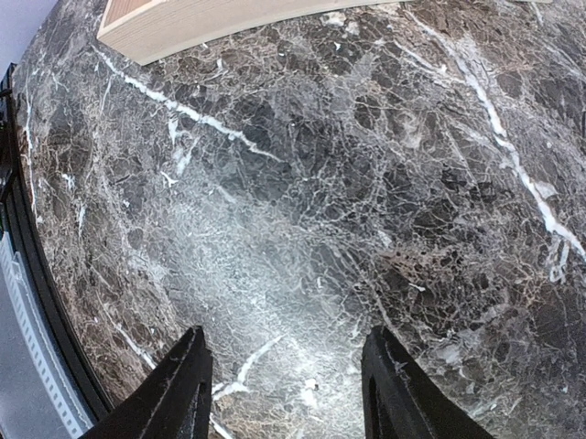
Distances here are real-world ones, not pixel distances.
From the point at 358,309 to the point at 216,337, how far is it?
88 millimetres

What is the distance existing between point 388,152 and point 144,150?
0.17 m

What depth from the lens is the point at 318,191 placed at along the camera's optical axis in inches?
6.44

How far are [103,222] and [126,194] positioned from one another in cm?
3.5

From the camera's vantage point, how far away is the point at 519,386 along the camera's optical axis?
0.12 meters

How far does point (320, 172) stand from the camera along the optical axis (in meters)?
0.16

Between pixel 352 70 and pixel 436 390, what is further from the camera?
pixel 352 70

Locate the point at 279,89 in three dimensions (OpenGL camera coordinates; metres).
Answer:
(-0.003, 0.078, -0.176)

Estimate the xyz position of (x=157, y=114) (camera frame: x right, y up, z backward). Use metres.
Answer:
(-0.093, 0.078, -0.211)

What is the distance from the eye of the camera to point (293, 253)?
166mm

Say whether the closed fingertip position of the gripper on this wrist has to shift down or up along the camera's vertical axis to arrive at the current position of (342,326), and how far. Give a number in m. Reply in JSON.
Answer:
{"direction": "down", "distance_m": 0.024}

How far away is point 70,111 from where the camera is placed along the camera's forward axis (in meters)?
0.27

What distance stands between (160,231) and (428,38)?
0.21m

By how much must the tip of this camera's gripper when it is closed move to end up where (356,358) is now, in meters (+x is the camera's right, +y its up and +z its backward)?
(0.037, -0.041, -0.069)

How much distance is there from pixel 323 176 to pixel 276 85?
65mm

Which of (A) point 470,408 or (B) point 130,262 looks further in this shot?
(B) point 130,262

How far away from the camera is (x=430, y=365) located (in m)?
0.14

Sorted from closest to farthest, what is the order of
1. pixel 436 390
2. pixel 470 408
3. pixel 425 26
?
pixel 436 390
pixel 470 408
pixel 425 26

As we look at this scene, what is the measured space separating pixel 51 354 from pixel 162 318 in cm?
18.7

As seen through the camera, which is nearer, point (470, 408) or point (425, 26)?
point (470, 408)

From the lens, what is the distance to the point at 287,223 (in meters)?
0.17

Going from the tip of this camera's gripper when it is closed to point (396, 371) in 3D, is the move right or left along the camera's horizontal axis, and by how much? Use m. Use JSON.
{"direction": "right", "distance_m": 0.021}

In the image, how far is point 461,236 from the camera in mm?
135

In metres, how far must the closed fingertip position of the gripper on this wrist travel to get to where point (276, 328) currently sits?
0.09

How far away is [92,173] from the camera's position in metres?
0.24

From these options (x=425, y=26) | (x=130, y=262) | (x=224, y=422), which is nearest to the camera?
(x=425, y=26)

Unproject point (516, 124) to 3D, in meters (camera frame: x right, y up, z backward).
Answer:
(0.121, 0.050, -0.127)
